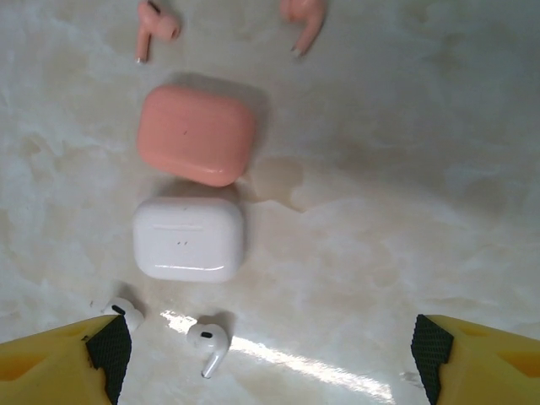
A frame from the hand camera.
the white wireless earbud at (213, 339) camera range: 17.5 centimetres
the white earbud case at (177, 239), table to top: 1.9 centimetres
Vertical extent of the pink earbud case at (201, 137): 2.1 centimetres
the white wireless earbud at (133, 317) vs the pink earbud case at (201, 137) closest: the pink earbud case
